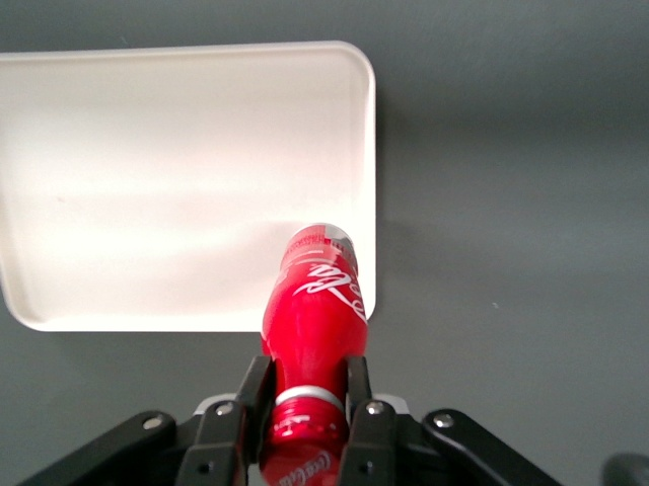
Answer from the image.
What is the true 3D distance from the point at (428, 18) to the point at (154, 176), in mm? 299 millimeters
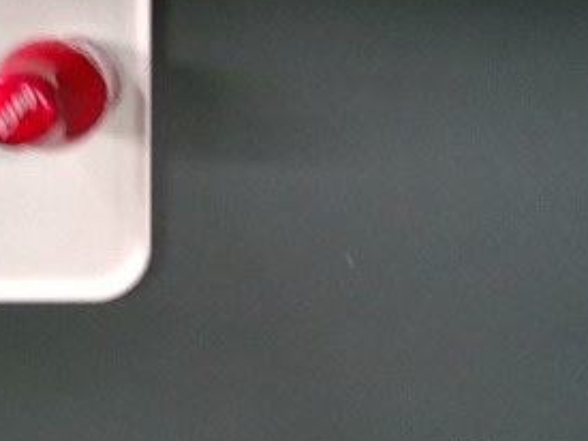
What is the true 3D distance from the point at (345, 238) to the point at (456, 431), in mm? 152 millimeters
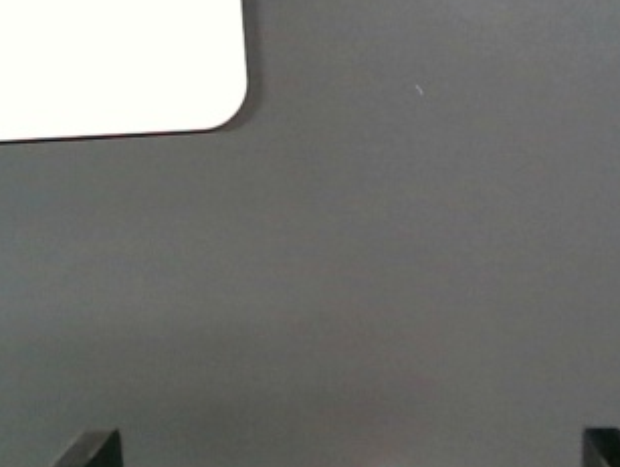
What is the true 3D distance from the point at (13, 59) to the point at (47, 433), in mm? 287 millimeters
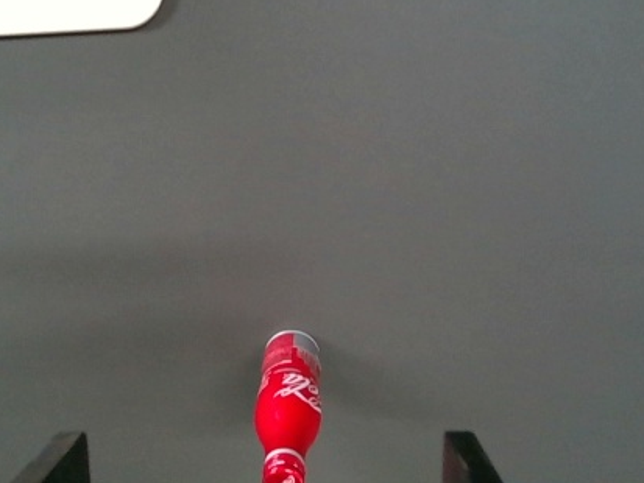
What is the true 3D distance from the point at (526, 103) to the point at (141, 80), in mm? 326 millimeters
